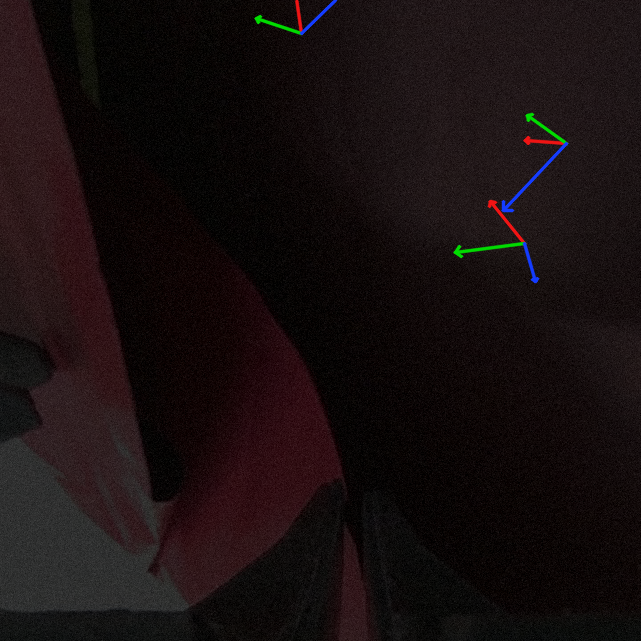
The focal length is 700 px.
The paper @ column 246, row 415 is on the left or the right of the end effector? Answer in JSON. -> {"value": "left"}
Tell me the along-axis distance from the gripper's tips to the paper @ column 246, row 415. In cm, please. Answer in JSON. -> {"value_cm": 5}
